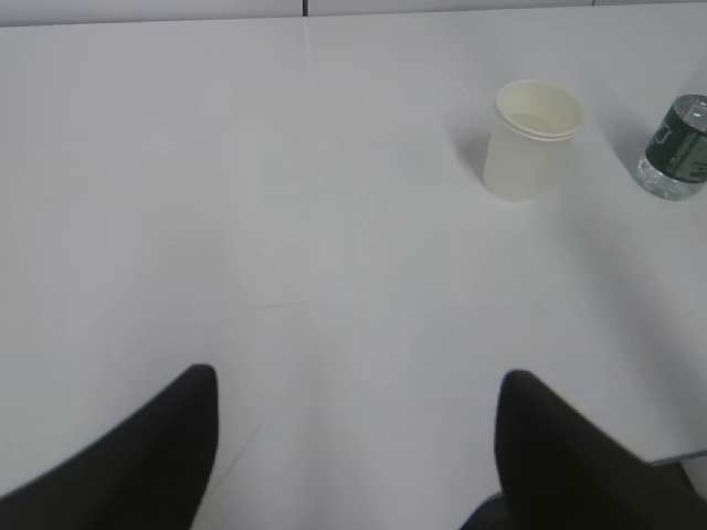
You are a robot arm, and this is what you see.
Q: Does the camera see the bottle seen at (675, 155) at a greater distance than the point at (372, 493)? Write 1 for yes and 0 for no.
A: 1
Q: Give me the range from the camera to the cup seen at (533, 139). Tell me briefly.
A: That's 426 millimetres.
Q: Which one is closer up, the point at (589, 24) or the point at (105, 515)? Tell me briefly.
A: The point at (105, 515) is closer.
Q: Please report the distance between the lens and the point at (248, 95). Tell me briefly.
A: Roughly 563 millimetres.
